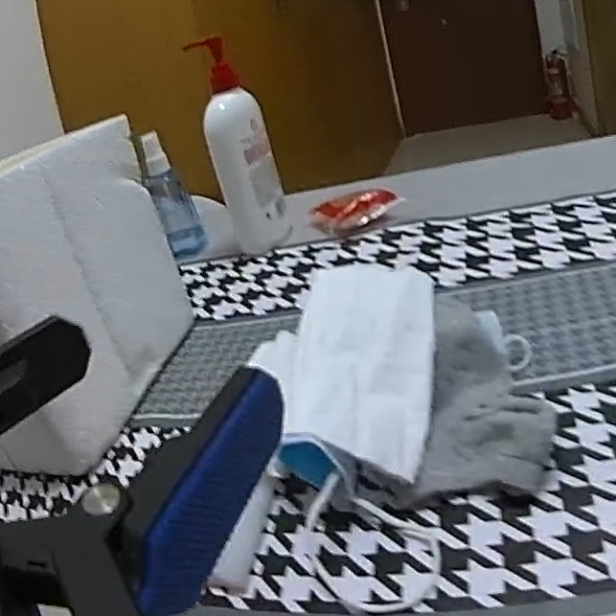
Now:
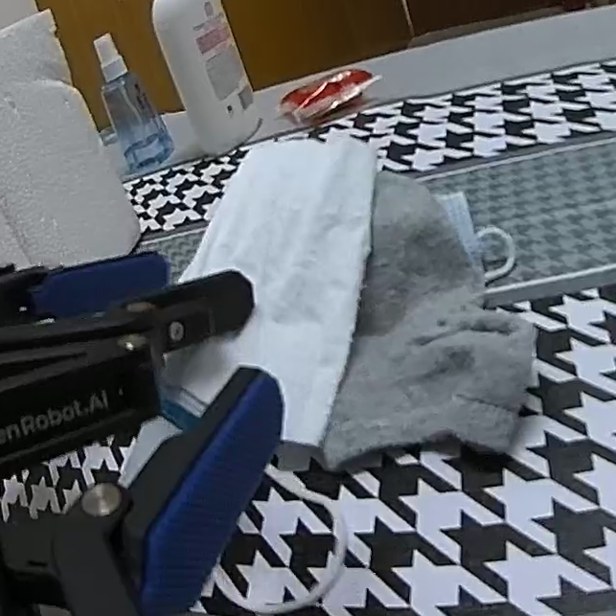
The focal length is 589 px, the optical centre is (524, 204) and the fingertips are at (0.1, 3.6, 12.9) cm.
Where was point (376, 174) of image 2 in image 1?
[434, 295]
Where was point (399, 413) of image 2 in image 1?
[456, 467]
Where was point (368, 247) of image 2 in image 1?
[434, 347]
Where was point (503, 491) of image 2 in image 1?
[530, 519]
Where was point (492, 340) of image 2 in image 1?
[526, 417]
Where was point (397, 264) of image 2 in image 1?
[447, 362]
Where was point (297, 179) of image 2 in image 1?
[372, 295]
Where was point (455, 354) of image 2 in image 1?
[498, 427]
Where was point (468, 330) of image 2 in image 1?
[506, 410]
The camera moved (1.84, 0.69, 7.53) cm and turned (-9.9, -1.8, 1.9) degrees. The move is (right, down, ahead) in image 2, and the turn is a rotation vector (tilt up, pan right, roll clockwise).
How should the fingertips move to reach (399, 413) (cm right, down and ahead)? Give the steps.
In image 1: (456, 467)
Lens distortion: large, but it has little effect on this depth
Without the rotation = (456, 467) rotated by (9.9, 1.8, -1.9) degrees = (485, 354)
Shift in x = 485 - 399 = 86 px
Pixels from centre = 485 - 524 = -39 px
Depth = (focal length × move right - pixels from centre × move ahead) / shift = (589 × 1.84 - (-39) × 7.53) / 86 = (1083.76 - (-293.67)) / 86 = 1377.43 / 86 = 16.0 cm
Right of the camera ≈ -3.6 cm
Down from the camera ≈ 6.0 cm
From the fingertips = (right, down, depth) - fingertips = (-3.6, 6.0, 16.0) - (0.1, 3.6, 12.9) = (-3.7, 2.4, 3.1) cm
Between the fingers? no
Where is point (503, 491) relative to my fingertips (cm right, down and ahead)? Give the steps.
In image 1: (530, 519)
Lens distortion: too large to triangulate
Estimated depth ≈ 14.4 cm
Right of the camera ≈ -0.6 cm
Down from the camera ≈ 7.7 cm
From the fingertips = (right, down, depth) - fingertips = (-0.6, 7.7, 14.4) - (0.1, 3.6, 12.9) = (-0.7, 4.1, 1.5) cm
Between the fingers? no
